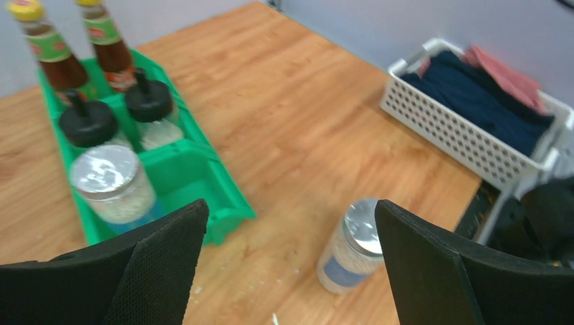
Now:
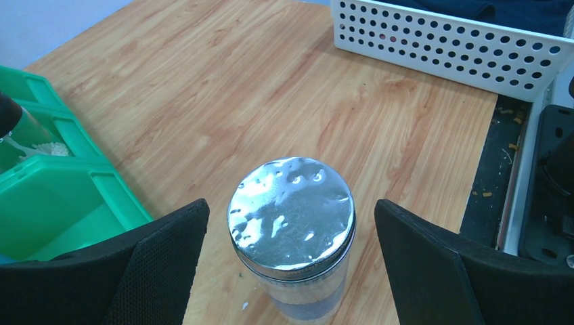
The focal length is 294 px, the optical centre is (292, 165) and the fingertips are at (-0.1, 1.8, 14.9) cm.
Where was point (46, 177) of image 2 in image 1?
[187, 154]
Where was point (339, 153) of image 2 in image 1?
[370, 189]
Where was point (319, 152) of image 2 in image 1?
[357, 185]
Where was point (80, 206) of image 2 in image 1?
[190, 176]
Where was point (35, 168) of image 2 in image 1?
[184, 148]
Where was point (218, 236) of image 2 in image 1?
[282, 223]
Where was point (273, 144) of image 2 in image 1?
[326, 169]
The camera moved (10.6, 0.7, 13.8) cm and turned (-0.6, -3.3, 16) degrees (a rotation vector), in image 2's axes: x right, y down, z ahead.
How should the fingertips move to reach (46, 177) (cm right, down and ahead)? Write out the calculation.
In image 1: (187, 154)
Lens distortion: small
Corrected for the turn = (187, 154) rotated by (0.6, 3.3, -16) degrees = (206, 178)
Disparity in x = 206 - 46 = 160 px
Pixels from centre = 206 - 292 = -86 px
Depth = (focal length · move right - pixels from centre · move ahead) / disparity = (294 · 10.6 - (-86) · 13.8) / 160 = (3116.4 - (-1186.8)) / 160 = 4303.2 / 160 = 26.9 cm
Right of the camera ≈ -22.9 cm
Down from the camera ≈ 1.1 cm
Offset = (right, down, depth) - fingertips = (-22.9, 1.1, 26.9) - (-0.1, 1.8, 14.9) = (-22.8, -0.7, 12.0) cm
Between the fingers? no
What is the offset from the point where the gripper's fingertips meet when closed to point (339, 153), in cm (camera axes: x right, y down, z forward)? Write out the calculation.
In image 1: (370, 189)
Lens distortion: small
Corrected for the turn = (370, 189) rotated by (0.6, 3.3, -16) degrees = (391, 161)
Disparity in x = 391 - 339 = 52 px
Pixels from centre = 391 - 292 = 99 px
Depth = (focal length · move right - pixels from centre · move ahead) / disparity = (294 · 10.6 - 99 · 13.8) / 52 = (3116.4 - 1366.2) / 52 = 1750.2 / 52 = 33.7 cm
Right of the camera = (x - centre x) · depth / focal length = (339 - 292) · 33.7 / 294 = 5.4 cm
Down from the camera = (y - centre y) · depth / focal length = (153 - 165) · 33.7 / 294 = -1.4 cm
Offset = (right, down, depth) - fingertips = (5.4, -1.4, 33.7) - (-0.1, 1.8, 14.9) = (5.5, -3.2, 18.8) cm
Between the fingers? no
